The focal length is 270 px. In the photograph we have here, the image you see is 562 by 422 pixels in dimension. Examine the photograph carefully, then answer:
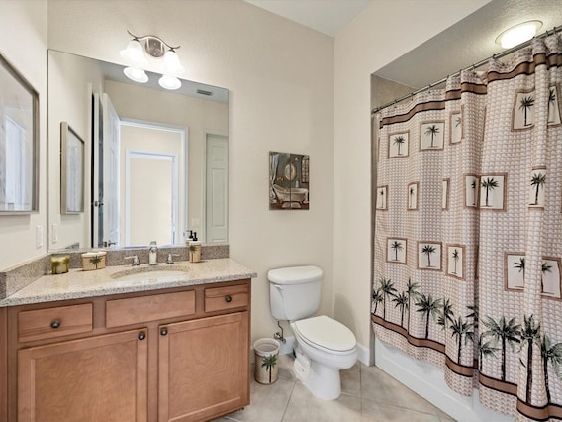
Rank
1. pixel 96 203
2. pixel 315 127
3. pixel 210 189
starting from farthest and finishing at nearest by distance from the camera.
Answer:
pixel 315 127 > pixel 210 189 > pixel 96 203

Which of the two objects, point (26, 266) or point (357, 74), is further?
point (357, 74)

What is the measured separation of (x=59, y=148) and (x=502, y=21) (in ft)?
8.50

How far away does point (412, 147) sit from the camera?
1.80m

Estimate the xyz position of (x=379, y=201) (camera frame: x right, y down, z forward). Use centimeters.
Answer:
(73, -7, 203)

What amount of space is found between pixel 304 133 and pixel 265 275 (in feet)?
4.03

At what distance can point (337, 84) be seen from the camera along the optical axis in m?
2.40

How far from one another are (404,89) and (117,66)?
7.11 feet

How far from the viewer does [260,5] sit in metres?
2.07

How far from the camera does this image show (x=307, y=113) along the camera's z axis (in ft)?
7.54

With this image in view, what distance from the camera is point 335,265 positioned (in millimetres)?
2431

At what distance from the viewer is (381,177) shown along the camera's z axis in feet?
6.60

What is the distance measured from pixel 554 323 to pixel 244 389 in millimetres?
1512

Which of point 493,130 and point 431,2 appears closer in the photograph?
point 493,130

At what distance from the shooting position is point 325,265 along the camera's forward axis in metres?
2.40

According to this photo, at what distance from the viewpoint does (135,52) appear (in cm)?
165

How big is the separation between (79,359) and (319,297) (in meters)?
1.52

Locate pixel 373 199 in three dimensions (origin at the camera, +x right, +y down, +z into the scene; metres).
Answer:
(0.72, -0.09, 2.11)

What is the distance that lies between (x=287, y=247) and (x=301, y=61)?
1568 mm

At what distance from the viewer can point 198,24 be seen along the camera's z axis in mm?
1881

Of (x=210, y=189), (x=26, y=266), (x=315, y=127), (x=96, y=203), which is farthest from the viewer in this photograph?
(x=315, y=127)

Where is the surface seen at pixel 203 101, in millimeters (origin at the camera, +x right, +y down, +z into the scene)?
(-570, -800, 1935)

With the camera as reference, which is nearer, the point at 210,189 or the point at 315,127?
the point at 210,189
